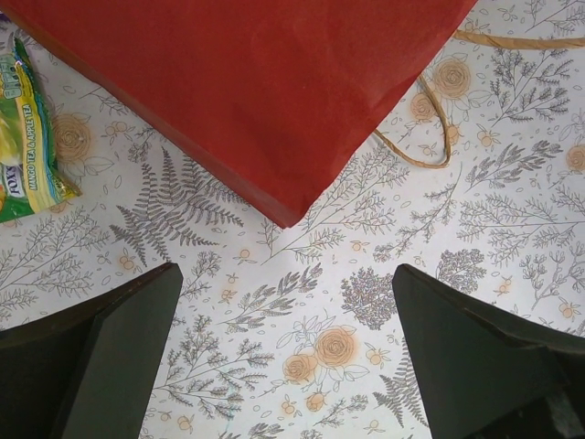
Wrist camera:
Question: need distance the paper bag at pixel x=256, y=82 to point x=178, y=178
Answer: roughly 172 mm

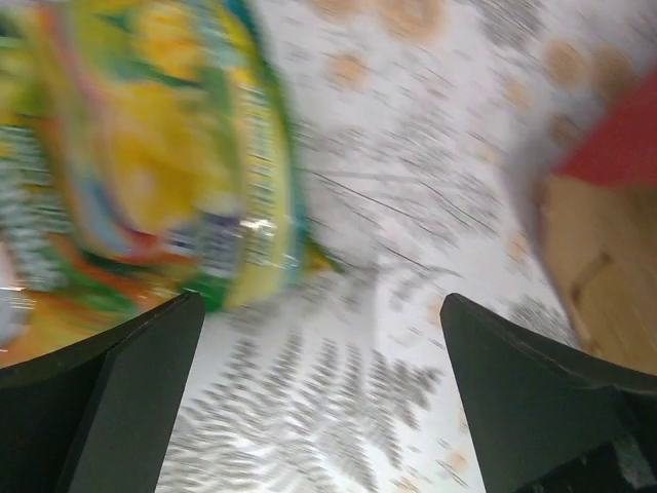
Question: need distance the yellow-green snack packet at pixel x=154, y=154 to point x=322, y=250
Answer: roughly 85 mm

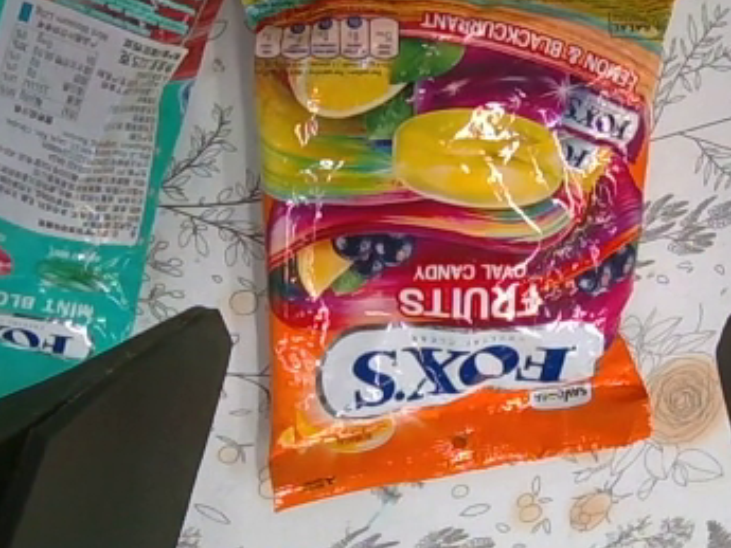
Question: need distance point x=11, y=350 to point x=119, y=180
Answer: roughly 60 mm

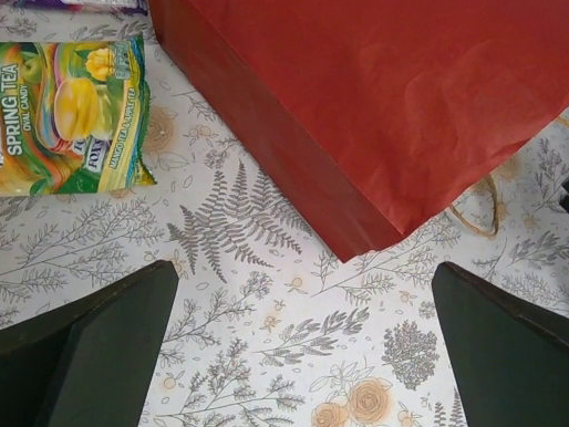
Question: need distance point x=559, y=218 to point x=158, y=407
Answer: roughly 450 mm

